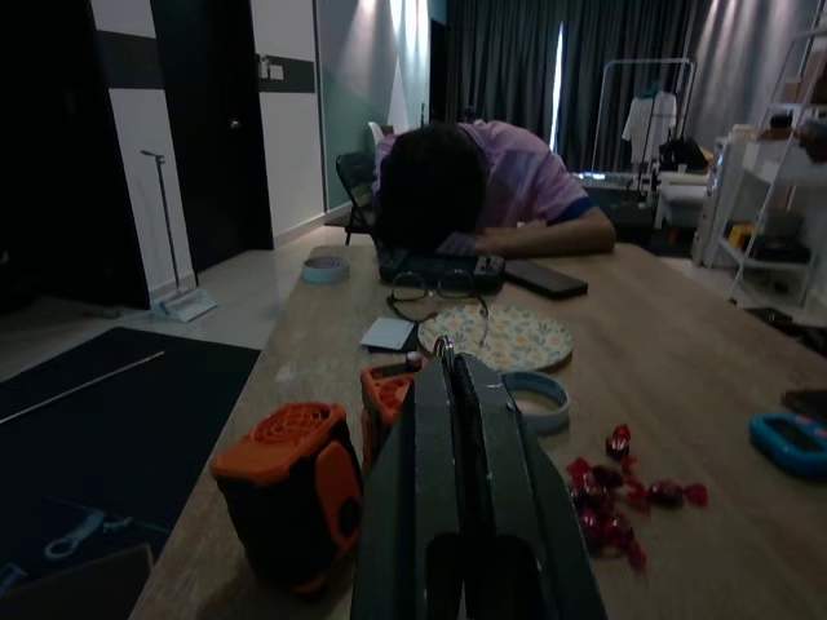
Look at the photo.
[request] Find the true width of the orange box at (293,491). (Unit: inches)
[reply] Width-wise, the orange box at (293,491) comes in at 3.3in.
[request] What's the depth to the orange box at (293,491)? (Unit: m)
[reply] The range from the camera to the orange box at (293,491) is 0.310m.
